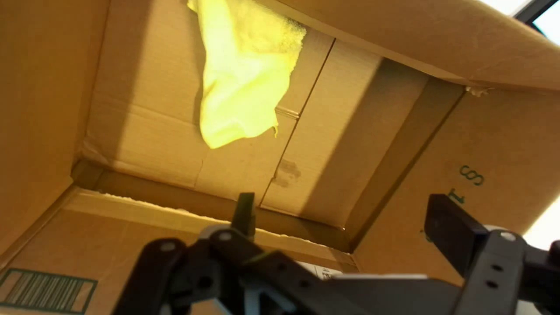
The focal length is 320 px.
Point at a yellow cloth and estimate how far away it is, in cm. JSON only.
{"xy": [243, 89], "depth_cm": 41.6}
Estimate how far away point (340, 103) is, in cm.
47.7
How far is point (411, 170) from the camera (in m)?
0.483
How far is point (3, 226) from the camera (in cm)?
26.8
